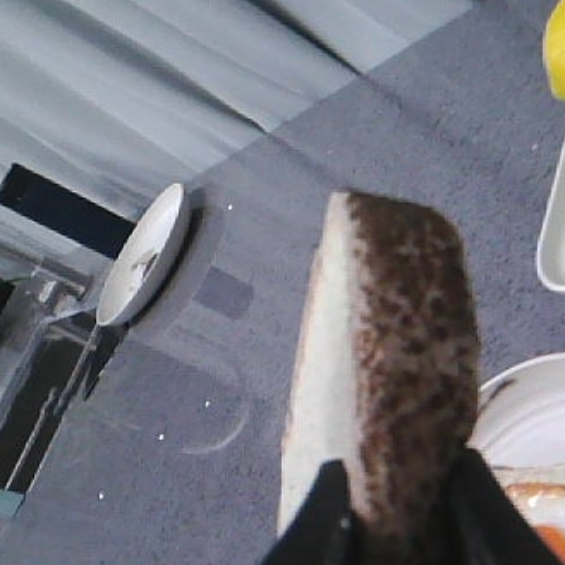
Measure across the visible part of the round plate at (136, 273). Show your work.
Actual size ~ 20.2 cm
Edges: (106, 326), (184, 195)
Size in the image = sqrt((184 - 106)**2 + (326 - 195)**2) = 152 px
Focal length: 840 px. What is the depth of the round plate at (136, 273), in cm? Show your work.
Distance from the camera = focal length * actual size / size in the image = 840 * 20.2 / 152 = 111.6 cm
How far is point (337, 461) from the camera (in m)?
0.11
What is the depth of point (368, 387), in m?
0.10
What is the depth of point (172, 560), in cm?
65.7
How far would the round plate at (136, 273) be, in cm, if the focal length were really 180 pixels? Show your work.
Distance from the camera = focal length * actual size / size in the image = 180 * 20.2 / 152 = 23.9 cm
